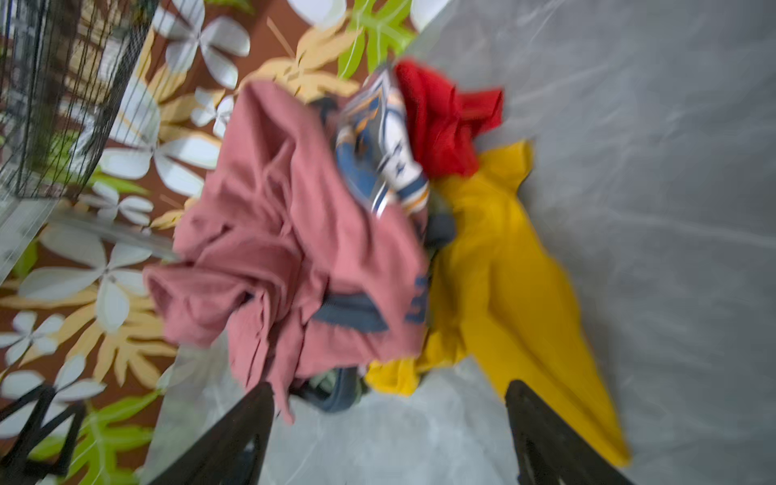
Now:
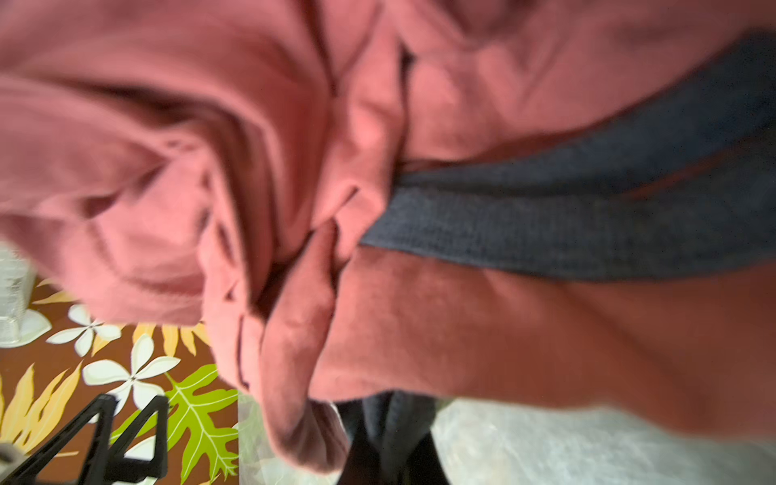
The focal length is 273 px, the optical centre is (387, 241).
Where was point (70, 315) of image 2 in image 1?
[17, 322]
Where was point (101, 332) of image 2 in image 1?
[40, 344]
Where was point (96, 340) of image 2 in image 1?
[32, 351]
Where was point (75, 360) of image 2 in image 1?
[3, 367]
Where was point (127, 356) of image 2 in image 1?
[56, 373]
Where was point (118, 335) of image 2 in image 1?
[55, 350]
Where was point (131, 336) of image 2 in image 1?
[67, 354]
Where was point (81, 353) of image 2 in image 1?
[12, 361]
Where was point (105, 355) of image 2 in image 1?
[35, 368]
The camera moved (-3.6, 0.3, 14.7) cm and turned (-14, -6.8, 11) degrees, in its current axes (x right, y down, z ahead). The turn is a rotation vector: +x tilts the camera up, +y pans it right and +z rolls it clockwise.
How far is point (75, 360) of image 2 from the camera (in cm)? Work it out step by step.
Match in image 1: (3, 367)
Lens distortion: small, but non-square pixels can throw off triangulation
Depth by eye ≈ 51.7 cm
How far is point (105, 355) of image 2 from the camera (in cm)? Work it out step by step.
Match in image 1: (35, 368)
Lens distortion: small, but non-square pixels can throw off triangulation
Depth by eye ≈ 54.4 cm
